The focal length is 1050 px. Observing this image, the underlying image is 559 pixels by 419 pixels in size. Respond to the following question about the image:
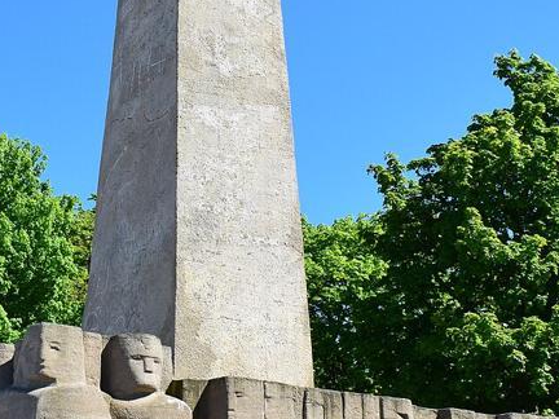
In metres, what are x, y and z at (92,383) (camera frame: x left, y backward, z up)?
(1.07, -5.96, -0.99)

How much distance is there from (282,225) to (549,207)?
12358 millimetres

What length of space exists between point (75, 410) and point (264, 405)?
3.97ft

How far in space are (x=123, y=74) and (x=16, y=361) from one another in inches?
128

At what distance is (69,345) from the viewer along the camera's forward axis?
5865 millimetres

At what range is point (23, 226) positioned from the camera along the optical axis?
77.1ft

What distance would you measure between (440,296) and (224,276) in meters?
12.5

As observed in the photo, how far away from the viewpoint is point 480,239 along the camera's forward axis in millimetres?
18354

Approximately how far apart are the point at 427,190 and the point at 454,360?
3596mm

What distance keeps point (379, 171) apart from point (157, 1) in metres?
13.3

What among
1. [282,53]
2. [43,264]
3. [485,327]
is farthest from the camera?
[43,264]

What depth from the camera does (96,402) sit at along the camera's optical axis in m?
5.78

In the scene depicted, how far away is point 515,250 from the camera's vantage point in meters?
18.3

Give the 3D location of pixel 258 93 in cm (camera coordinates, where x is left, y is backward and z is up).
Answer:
(17, -816, 90)

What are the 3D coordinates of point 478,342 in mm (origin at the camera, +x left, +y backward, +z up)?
(-3174, -17128, -2122)

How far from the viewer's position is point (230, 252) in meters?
7.37

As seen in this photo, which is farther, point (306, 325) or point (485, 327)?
point (485, 327)

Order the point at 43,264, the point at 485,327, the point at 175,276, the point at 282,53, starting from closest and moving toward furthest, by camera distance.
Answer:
the point at 175,276 → the point at 282,53 → the point at 485,327 → the point at 43,264

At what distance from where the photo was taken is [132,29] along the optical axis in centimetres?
859

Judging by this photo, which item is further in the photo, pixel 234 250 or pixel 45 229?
pixel 45 229

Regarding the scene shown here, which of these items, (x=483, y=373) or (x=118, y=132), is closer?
(x=118, y=132)

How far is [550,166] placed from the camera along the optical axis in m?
19.3

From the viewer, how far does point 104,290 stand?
7.86 meters
